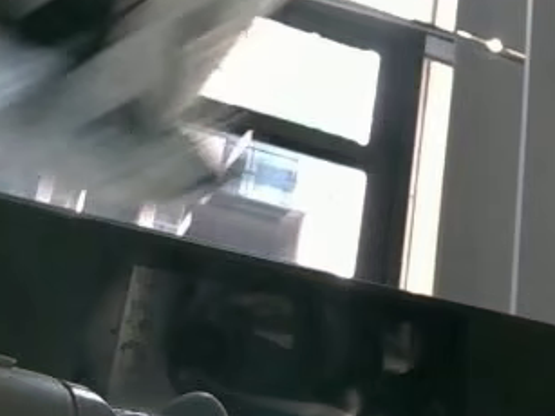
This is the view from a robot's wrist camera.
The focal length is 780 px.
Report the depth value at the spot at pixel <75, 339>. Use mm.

~416 millimeters

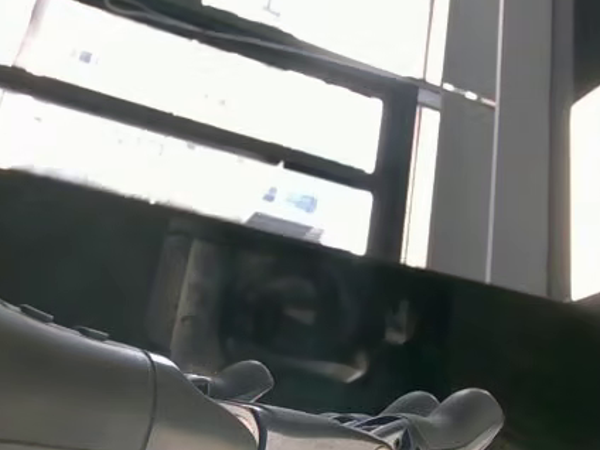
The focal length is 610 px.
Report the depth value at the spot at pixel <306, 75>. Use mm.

~3358 millimeters

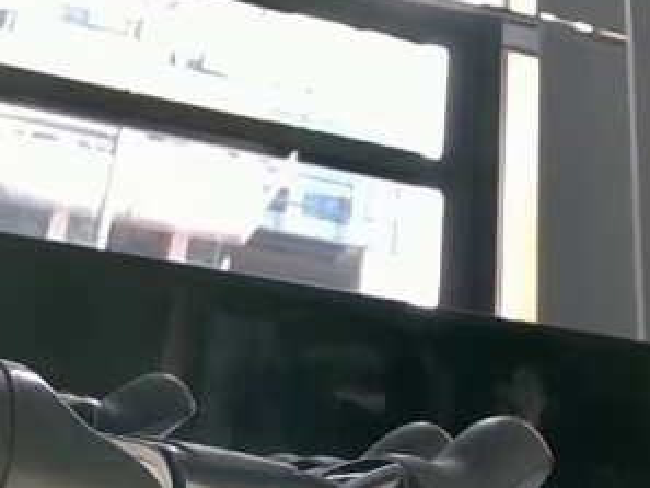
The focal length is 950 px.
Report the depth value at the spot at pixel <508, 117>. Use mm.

~3402 millimeters

